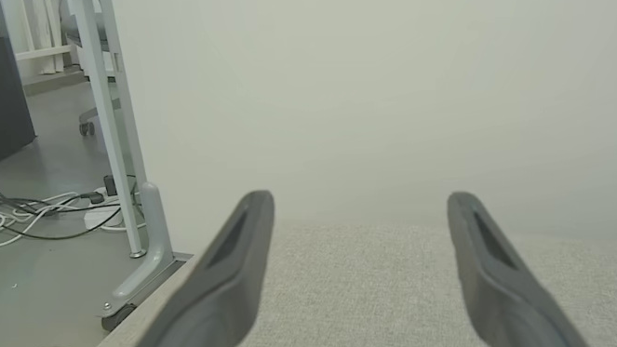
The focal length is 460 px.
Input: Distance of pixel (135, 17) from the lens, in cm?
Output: about 85.5 centimetres
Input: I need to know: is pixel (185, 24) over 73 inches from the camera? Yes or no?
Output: no
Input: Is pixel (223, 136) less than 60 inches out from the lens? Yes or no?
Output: yes
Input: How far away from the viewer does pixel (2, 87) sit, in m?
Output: about 1.891 metres
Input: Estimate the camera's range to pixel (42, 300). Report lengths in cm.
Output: about 104.6 centimetres
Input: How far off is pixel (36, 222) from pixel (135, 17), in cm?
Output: about 81.3 centimetres
